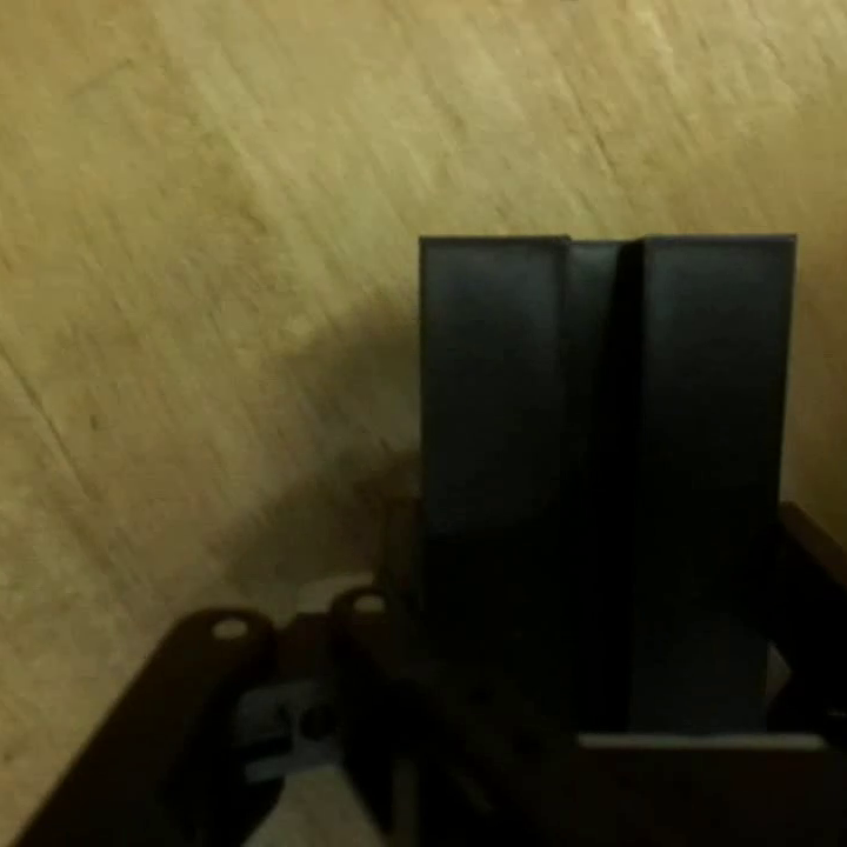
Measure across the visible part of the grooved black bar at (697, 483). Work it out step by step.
Actual size ≈ 2.5 cm
Endpoints: (639, 481), (777, 487)
Apparent size = sqrt((777 - 639)^2 + (487 - 481)^2) = 138 px
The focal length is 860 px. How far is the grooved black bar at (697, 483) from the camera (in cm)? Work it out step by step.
Depth = focal length * actual size / apparent size = 860 * 2.5 / 138 = 15.6 cm
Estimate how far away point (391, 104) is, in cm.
21.4
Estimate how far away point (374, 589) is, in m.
0.124
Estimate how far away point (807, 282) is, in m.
0.228
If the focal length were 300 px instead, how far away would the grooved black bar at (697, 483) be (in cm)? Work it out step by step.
Depth = focal length * actual size / apparent size = 300 * 2.5 / 138 = 5.4 cm
